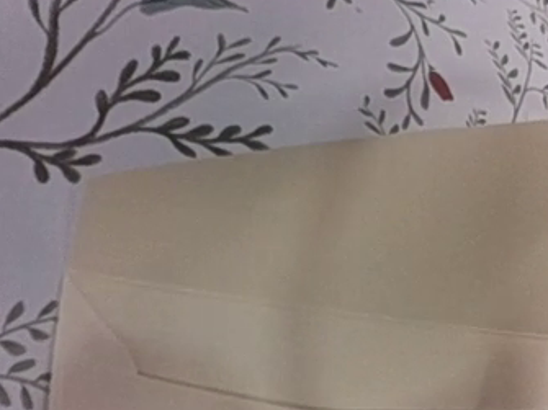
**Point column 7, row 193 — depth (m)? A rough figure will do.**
0.10

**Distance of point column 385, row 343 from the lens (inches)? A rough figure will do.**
4

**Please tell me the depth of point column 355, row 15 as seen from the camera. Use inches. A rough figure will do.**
6

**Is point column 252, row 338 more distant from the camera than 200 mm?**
No.

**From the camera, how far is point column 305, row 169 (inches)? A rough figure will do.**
5

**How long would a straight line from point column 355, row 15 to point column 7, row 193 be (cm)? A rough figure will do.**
11

